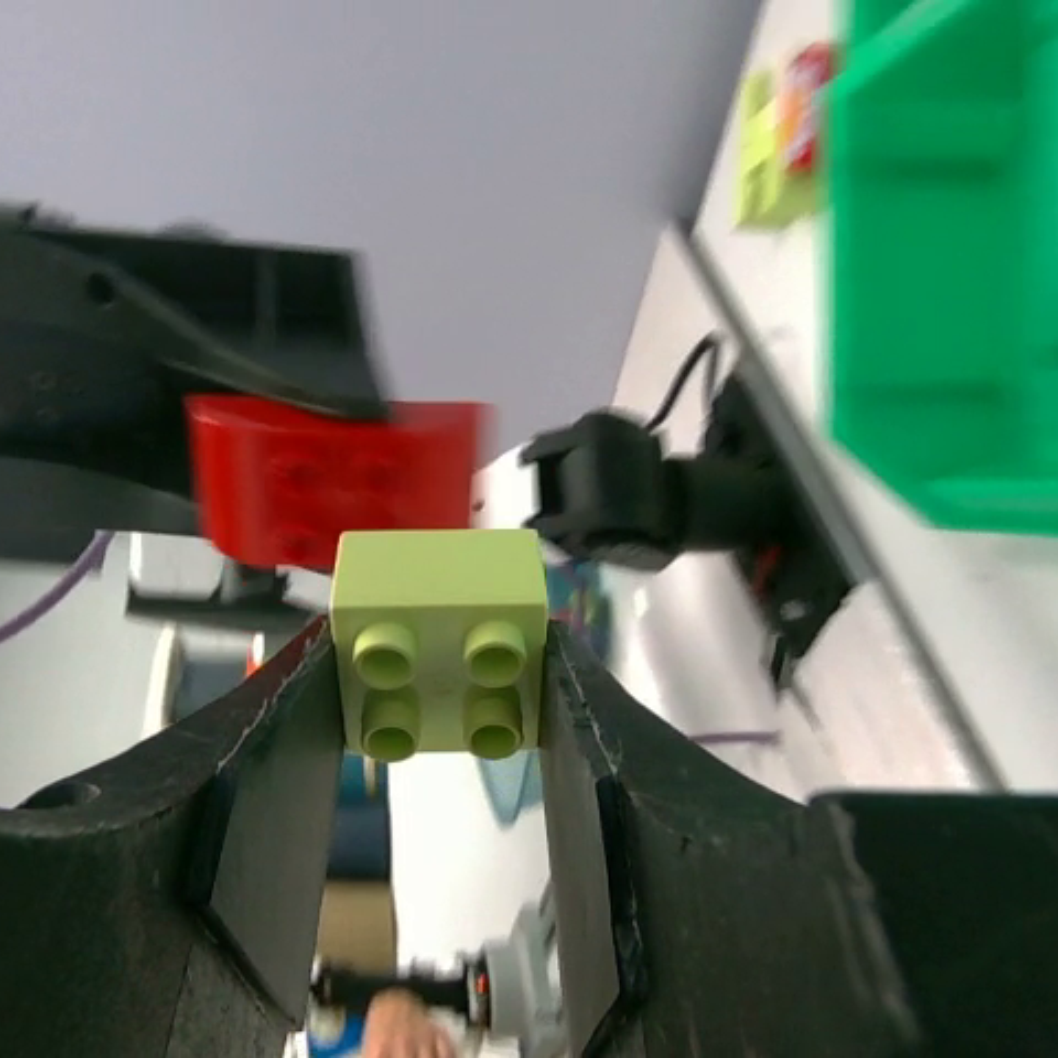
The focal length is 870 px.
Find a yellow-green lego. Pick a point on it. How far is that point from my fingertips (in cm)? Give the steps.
Where the fingertips would meet: at (444, 631), depth ~ 14.9 cm
Yellow-green lego: at (441, 607), depth ~ 12.3 cm
Ahead = object depth - fingertip depth = 12.3 - 14.9 = -2.6 cm
Right of the fingertips ~ 0.1 cm
Down from the fingertips ~ -0.7 cm
Straight-line distance = sqrt(ahead**2 + right**2 + down**2) = sqrt((-2.6)**2 + 0.1**2 + (-0.7)**2) = 2.7 cm
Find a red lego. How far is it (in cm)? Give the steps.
Pixel: (289, 479)
Opposite edges: (194, 479), (469, 489)
Span in pixels = sqrt((469 - 194)**2 + (489 - 479)**2) = 275 px
Actual span ~ 6.1 cm
Depth = focal length * actual span / span in pixels = 870 * 6.1 / 275 = 19.3 cm
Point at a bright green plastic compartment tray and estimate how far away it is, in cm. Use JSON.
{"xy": [995, 122], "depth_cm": 33.9}
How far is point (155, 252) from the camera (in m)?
0.22
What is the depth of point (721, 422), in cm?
59.8
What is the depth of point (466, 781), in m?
1.50
